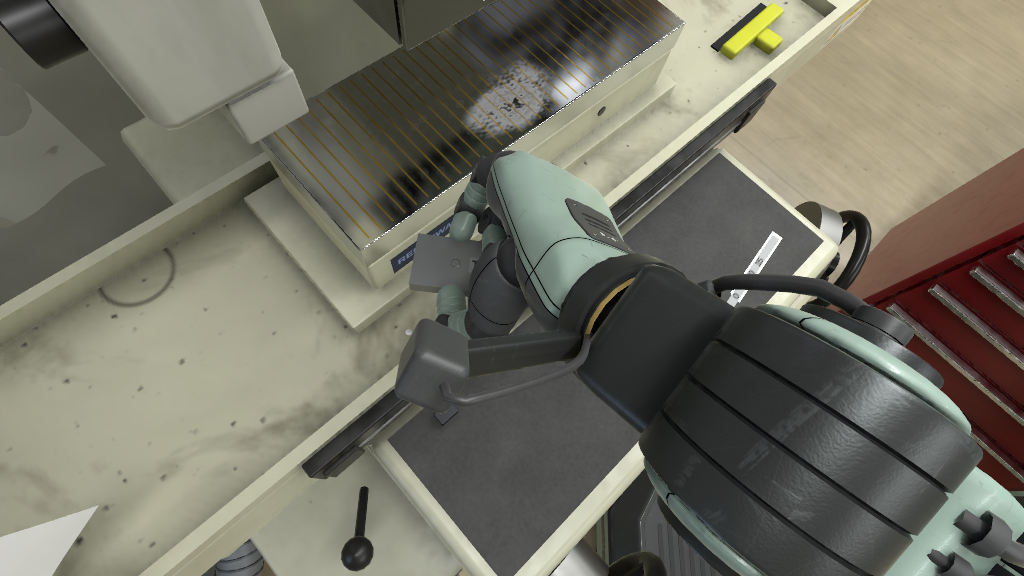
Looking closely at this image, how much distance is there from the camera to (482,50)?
0.49 m

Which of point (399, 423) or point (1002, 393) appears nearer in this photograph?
point (399, 423)

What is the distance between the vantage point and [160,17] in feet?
0.70

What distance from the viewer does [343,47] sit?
2.135ft

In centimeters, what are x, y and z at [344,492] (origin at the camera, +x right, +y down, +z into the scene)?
(-22.9, 28.0, 68.9)

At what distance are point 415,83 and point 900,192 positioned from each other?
6.701ft

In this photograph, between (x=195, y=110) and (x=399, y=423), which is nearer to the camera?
(x=195, y=110)

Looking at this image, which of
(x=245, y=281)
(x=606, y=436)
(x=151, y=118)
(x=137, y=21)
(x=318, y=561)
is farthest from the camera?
(x=318, y=561)

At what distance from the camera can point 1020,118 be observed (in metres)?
2.04

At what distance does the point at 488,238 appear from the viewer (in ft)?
1.13

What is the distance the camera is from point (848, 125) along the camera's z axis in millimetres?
1934

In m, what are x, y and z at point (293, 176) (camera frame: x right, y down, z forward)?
(-0.180, -0.092, 0.415)

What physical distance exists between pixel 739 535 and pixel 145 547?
46.4cm

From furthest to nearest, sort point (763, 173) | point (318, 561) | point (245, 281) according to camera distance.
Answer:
point (763, 173) > point (318, 561) > point (245, 281)

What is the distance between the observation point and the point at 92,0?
0.19m

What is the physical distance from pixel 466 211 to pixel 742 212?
0.44 m

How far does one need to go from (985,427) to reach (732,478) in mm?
1530

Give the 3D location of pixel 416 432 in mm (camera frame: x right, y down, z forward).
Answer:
(-96, 146, 509)

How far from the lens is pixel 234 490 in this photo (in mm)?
420

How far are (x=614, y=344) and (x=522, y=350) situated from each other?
37 millimetres

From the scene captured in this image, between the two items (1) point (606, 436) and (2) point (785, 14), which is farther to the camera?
(2) point (785, 14)

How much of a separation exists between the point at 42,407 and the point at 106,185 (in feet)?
3.07

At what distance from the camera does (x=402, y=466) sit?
49.7 centimetres
